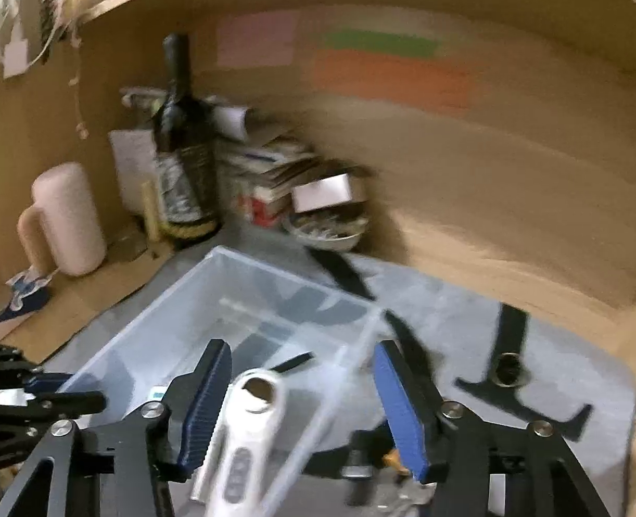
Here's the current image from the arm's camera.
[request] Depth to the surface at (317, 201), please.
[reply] The surface at (317, 201) sits about 39 cm away.
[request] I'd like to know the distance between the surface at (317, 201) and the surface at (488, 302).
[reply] Estimated: 25 cm.
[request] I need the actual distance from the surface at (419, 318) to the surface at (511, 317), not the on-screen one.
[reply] That's roughly 12 cm.
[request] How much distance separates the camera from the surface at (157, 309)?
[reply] 23 cm or so.
